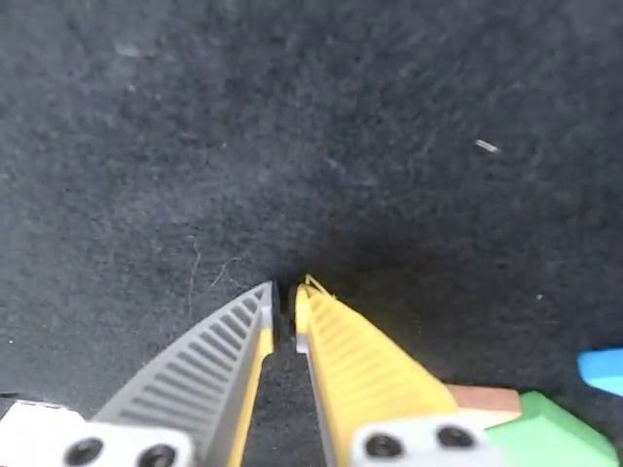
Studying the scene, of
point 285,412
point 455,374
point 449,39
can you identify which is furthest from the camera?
point 285,412

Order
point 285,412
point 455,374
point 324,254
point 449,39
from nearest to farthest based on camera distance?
point 449,39, point 324,254, point 455,374, point 285,412

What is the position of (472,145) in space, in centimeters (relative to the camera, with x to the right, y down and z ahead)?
(2.8, -1.3, 7.2)

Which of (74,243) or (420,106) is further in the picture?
(74,243)

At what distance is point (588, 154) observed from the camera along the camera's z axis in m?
0.068

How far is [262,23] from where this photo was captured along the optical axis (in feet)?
0.215

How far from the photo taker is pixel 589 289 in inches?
3.43

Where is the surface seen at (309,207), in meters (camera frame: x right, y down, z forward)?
(0.002, -0.004, 0.089)

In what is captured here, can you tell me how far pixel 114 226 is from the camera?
0.106m

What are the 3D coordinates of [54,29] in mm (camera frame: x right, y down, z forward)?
(-41, -33, 73)

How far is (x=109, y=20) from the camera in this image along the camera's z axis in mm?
70

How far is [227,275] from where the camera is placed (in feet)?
0.362

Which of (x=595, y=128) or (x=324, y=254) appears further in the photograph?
(x=324, y=254)

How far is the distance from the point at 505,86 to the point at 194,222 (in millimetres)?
67

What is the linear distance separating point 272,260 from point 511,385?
0.073m

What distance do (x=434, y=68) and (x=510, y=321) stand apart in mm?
63

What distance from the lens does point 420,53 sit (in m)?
0.064

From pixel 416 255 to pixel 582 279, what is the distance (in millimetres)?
31

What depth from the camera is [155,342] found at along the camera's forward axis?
0.142 meters

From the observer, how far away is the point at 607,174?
0.227 ft

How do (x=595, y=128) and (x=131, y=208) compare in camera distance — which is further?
(x=131, y=208)

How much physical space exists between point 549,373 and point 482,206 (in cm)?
5.8

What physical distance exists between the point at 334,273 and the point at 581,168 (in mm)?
52
